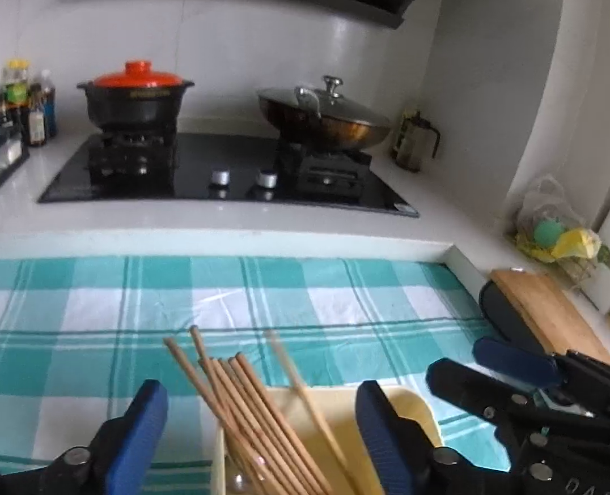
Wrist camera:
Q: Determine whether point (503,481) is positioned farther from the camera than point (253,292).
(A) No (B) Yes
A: (A)
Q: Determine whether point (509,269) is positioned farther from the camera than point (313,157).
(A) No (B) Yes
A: (A)
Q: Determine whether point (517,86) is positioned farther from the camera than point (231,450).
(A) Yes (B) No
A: (A)
